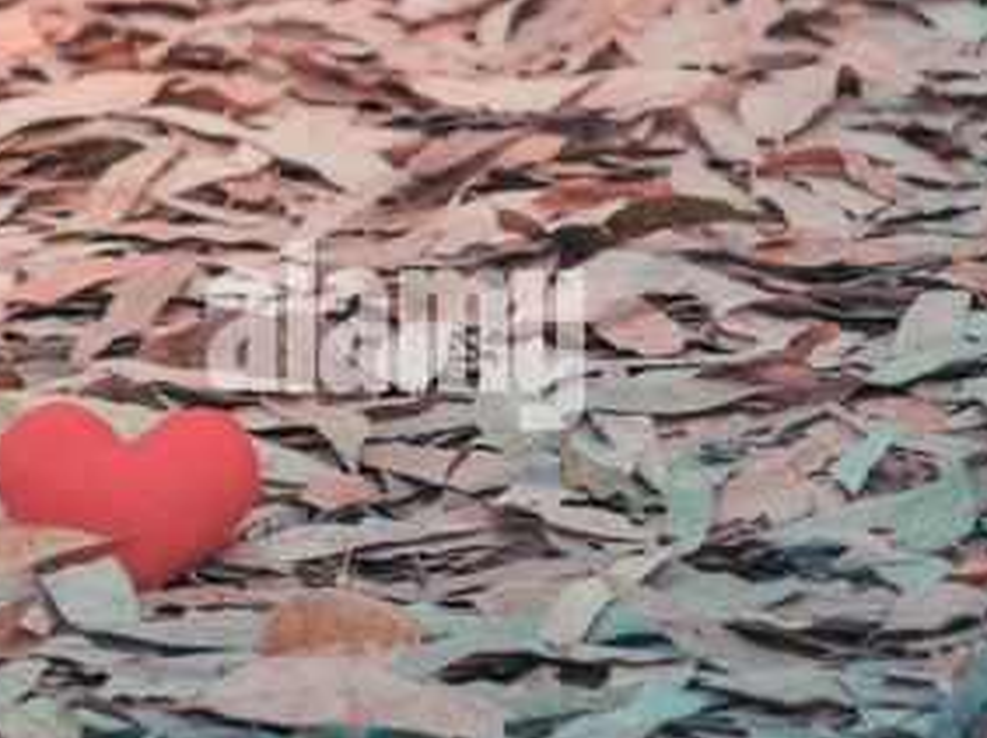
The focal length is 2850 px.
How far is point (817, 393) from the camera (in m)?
1.113
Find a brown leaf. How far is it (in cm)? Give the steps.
Pixel: (351, 697)
Endpoints: (204, 694), (502, 715)
Size in pixels = √((502 - 204)² + (715 - 694)²) = 299 px
True size ≈ 9.6 cm
Depth = focal length × true size / size in pixels = 2850 × 9.6 / 299 = 91.5 cm
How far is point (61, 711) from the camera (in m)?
0.929
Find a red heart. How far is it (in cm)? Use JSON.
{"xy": [131, 484], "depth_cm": 99.9}
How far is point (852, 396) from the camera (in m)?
1.118
